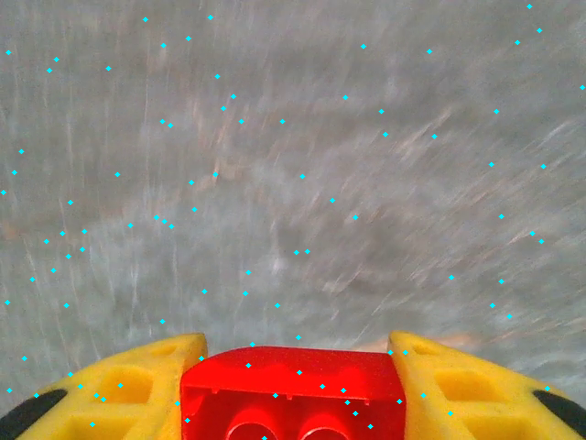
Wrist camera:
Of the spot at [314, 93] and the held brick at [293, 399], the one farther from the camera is the spot at [314, 93].
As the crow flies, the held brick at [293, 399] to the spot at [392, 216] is 101 mm.
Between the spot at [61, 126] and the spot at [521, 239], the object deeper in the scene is the spot at [61, 126].
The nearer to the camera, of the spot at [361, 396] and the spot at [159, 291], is the spot at [361, 396].
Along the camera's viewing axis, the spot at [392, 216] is 156 mm out.
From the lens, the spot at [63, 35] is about 194 mm away.
